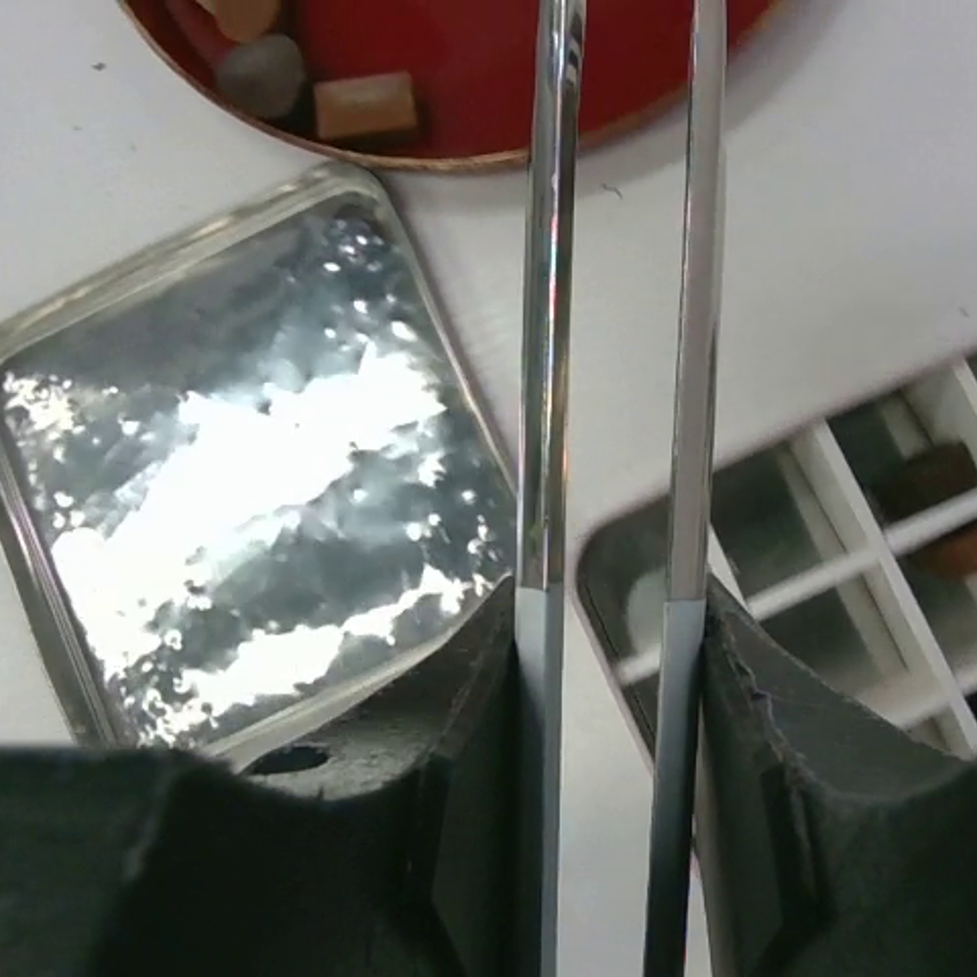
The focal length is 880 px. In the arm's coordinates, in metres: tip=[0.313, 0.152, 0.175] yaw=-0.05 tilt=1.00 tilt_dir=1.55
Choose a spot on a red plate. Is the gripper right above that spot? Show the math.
Red plate: at (625, 92)
Spot straight below the gripper: (638, 591)
Gap right in the picture ~ -0.004 m
Gap up in the picture ~ 0.186 m
Picture right, in the arm's axes = (cos(yaw), sin(yaw)) = (cos(-0.05), sin(-0.05)) = (0.999, -0.050)
Picture up, in the arm's axes = (-sin(yaw), cos(yaw)) = (0.050, 0.999)
Move = gap right * picture right + gap up * picture up = -0.004 * (0.999, -0.050) + 0.186 * (0.050, 0.999) = (0.005, 0.186) m
Target = tip + move = (0.313, 0.152) + (0.005, 0.186) = (0.318, 0.338) m
Length of the move = sqrt(0.005**2 + 0.186**2) = 0.186 m
Lined up (within 0.02 m)? 0.186 >= 0.02, so no
